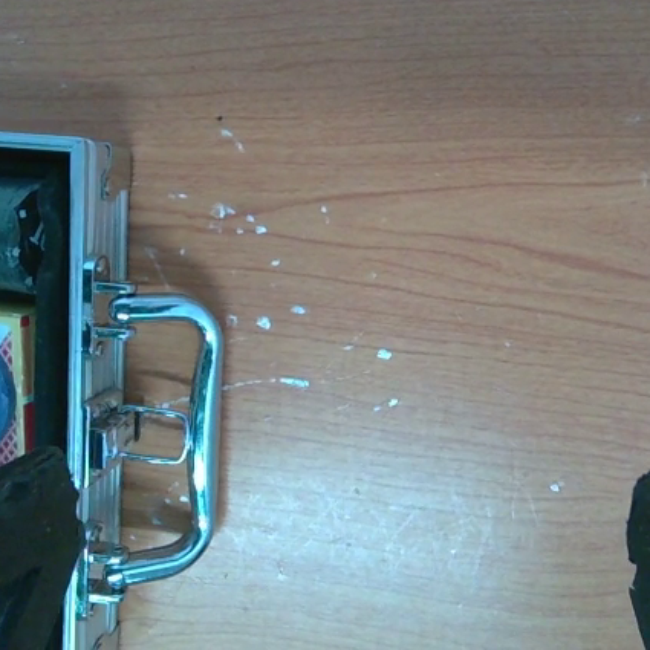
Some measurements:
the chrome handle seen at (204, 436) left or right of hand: left
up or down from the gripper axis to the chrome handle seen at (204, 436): down
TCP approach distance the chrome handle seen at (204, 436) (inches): 3.7
